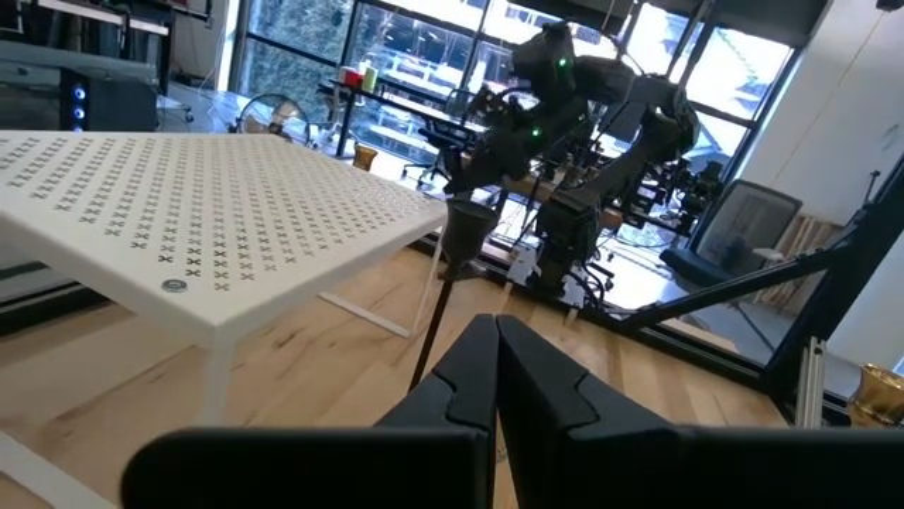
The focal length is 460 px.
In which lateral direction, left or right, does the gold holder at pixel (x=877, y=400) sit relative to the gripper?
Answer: Right, that's it.
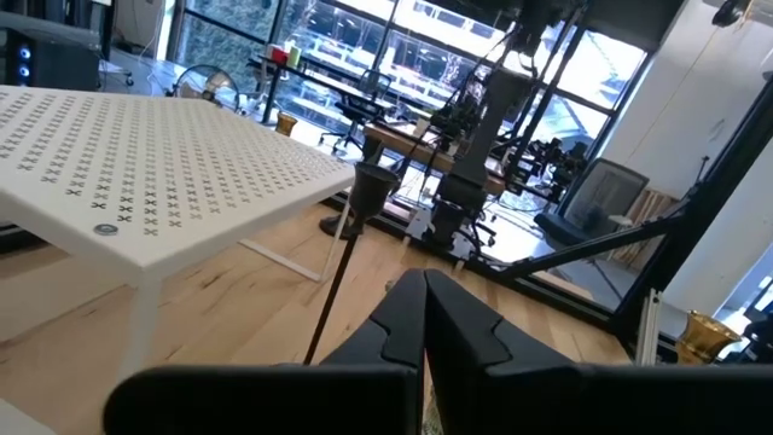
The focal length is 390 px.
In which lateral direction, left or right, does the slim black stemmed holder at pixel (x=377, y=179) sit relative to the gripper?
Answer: Left, that's it.
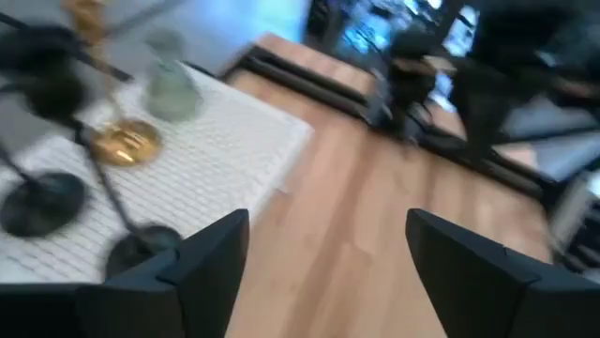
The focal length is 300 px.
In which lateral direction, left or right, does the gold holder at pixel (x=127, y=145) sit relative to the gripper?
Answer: Left, that's it.
